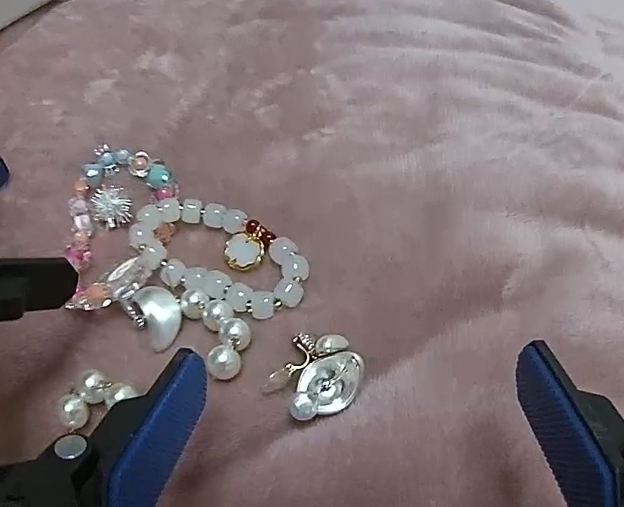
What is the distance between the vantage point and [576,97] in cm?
25.1

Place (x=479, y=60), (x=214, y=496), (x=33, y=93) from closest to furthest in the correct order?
(x=214, y=496) → (x=33, y=93) → (x=479, y=60)

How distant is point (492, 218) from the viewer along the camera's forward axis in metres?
0.185

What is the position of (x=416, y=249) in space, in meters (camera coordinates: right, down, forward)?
(0.041, -0.001, 0.178)

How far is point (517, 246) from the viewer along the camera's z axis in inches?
6.92

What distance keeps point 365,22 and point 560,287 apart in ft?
0.762

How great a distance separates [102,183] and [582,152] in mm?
243

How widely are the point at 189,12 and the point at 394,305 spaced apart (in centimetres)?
26.8

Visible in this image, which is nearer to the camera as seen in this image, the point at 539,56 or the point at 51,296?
the point at 51,296

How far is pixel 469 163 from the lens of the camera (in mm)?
205

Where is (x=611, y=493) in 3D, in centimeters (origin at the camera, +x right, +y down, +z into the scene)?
(4.9, 4.2, 5.9)

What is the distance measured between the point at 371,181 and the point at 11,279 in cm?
14.8

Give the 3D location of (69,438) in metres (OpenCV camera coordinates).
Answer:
(-0.048, 0.036, 0.077)

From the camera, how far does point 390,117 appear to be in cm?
22.9

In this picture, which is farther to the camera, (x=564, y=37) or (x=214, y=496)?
(x=564, y=37)

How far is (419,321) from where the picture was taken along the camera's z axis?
16.2 cm

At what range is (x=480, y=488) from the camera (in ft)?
0.403

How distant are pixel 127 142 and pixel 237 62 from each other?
8.9 centimetres

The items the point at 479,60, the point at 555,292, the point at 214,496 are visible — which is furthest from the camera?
the point at 479,60

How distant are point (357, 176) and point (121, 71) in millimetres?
166

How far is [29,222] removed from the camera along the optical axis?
18.4cm

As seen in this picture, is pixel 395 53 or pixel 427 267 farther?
pixel 395 53

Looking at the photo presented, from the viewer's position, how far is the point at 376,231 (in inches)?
7.25
